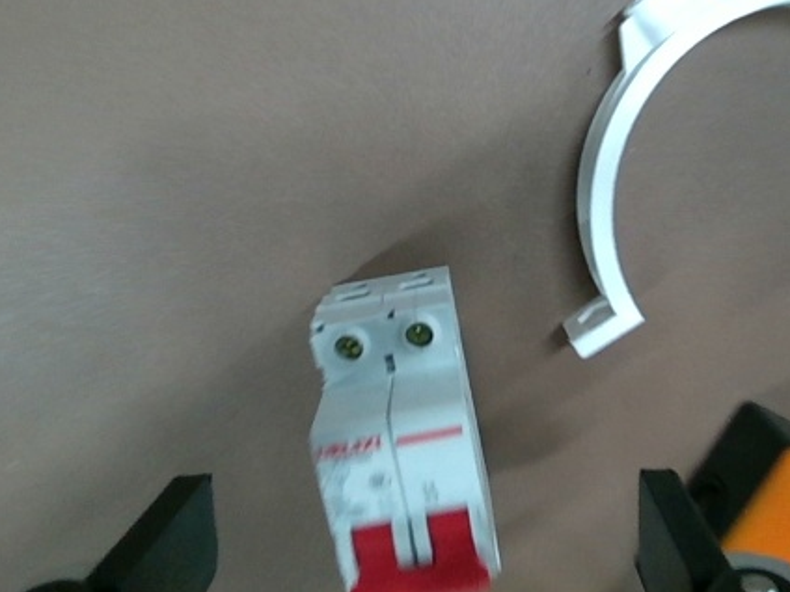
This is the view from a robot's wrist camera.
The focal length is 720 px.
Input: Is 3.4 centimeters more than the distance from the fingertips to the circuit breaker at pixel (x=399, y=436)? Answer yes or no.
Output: Yes.
